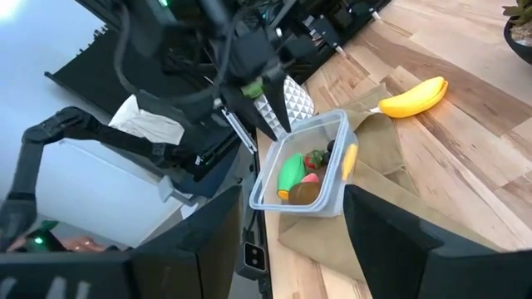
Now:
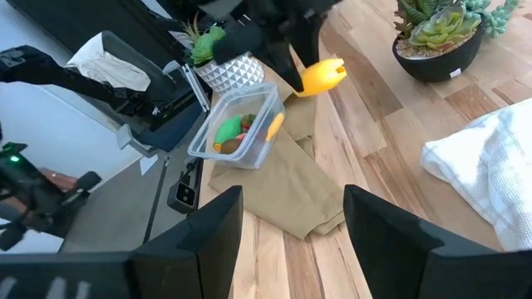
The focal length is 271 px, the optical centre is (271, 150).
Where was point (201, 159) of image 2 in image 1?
[261, 211]
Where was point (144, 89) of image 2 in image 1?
[178, 138]
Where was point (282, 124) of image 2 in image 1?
[357, 157]
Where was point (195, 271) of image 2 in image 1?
on the gripper
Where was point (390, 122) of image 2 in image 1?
[526, 134]
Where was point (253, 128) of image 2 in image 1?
[331, 167]
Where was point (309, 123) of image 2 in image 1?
[395, 150]
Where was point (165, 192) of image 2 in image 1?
hidden
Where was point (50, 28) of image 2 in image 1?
[91, 98]
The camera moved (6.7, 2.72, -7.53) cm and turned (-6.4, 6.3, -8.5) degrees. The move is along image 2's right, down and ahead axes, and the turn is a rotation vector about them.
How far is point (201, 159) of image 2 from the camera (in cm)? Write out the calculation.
In image 1: (261, 211)
Lens distortion: small
Without the rotation = (261, 211) rotated by (6.4, -6.3, 8.5) degrees = (225, 176)
Disparity in x = 225 - 201 = 24 px
Pixels from centre = 225 - 271 = -46 px
Depth = (focal length · move right - pixels from centre · move ahead) / disparity = (271 · 6.7 - (-46) · (-7.53)) / 24 = (1815.7 - 346.38) / 24 = 1469.32 / 24 = 61.2 cm
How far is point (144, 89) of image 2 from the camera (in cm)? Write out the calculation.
In image 1: (178, 138)
Lens distortion: small
Without the rotation = (178, 138) rotated by (6.4, -6.3, 8.5) degrees = (147, 89)
Disparity in x = 147 - 144 = 3 px, too small to triangulate
Depth by eye ≈ 183.2 cm
